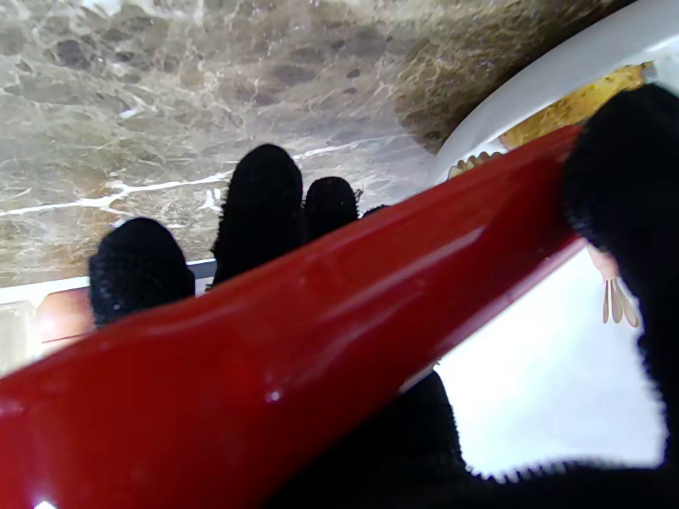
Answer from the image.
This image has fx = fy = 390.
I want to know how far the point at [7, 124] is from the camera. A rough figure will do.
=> 15 cm.
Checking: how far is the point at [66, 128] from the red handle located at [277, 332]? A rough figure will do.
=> 16 cm.
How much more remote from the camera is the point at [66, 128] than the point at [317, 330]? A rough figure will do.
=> 9 cm.
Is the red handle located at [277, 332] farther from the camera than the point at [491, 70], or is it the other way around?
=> The point at [491, 70].
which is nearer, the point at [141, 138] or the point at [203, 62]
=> The point at [203, 62].
